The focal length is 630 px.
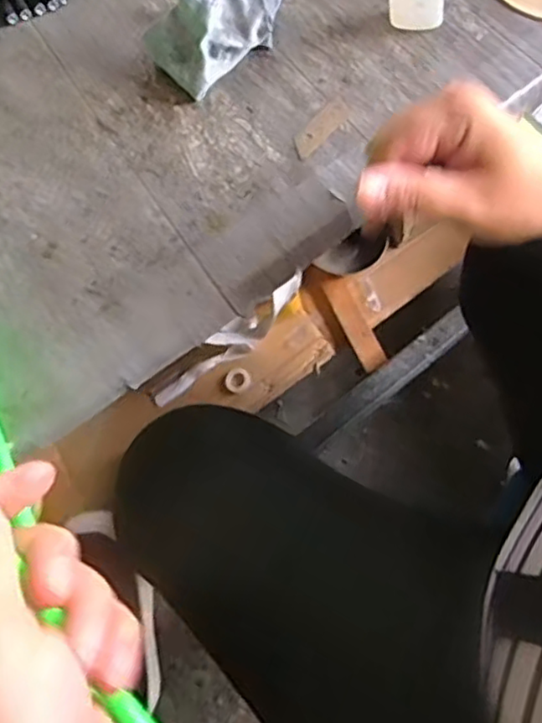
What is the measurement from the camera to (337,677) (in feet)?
1.666

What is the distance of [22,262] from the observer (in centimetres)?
38.1

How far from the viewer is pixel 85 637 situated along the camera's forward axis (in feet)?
0.770

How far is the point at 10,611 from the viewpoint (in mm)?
211

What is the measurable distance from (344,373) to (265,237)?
0.770 metres

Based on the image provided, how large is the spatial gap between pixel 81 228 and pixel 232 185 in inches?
3.56

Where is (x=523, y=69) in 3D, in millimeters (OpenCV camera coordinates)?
(159, -183, 348)

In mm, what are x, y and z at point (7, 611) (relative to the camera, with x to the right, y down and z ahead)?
(-70, 63, 211)

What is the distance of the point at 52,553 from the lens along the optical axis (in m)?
0.245

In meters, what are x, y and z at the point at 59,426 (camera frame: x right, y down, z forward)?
(-0.102, 0.025, 0.353)

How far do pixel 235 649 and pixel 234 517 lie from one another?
8.2cm

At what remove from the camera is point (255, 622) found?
1.663ft

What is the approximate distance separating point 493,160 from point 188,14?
228mm

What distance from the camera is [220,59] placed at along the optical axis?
378 millimetres

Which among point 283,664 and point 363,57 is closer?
point 363,57

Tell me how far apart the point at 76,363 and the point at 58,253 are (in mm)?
70

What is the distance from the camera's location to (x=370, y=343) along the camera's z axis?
0.977 meters

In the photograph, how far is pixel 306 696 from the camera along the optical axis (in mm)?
497

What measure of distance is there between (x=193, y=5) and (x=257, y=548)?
0.391 meters

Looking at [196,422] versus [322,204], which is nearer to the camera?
[322,204]

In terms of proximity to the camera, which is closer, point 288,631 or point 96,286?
point 96,286
